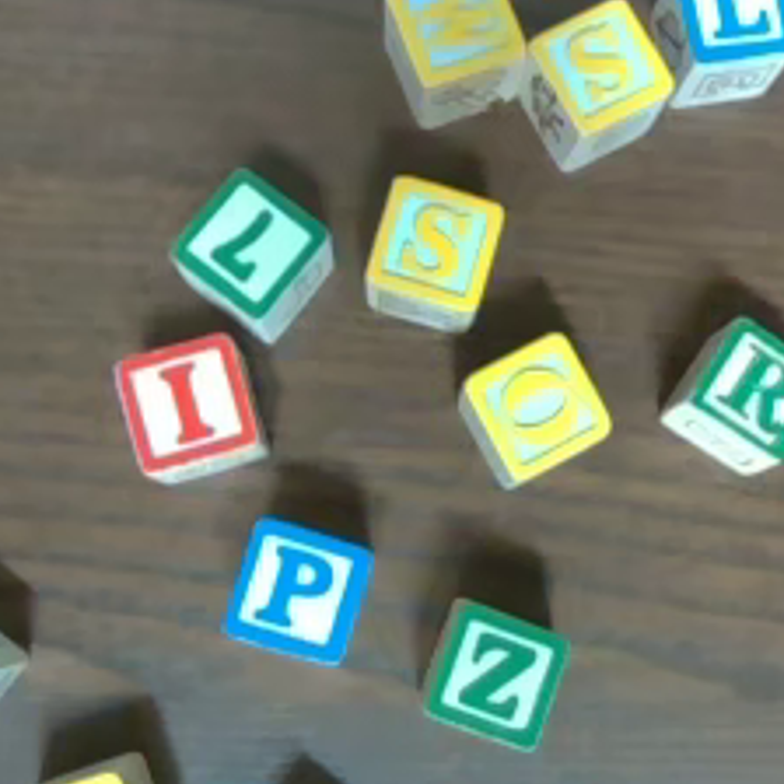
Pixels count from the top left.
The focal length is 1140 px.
the blue block located at (302, 579) span across: 0.031 meters.
depth of the green block located at (498, 663): 0.283 meters.
the green block located at (498, 663) width: 0.031 meters.
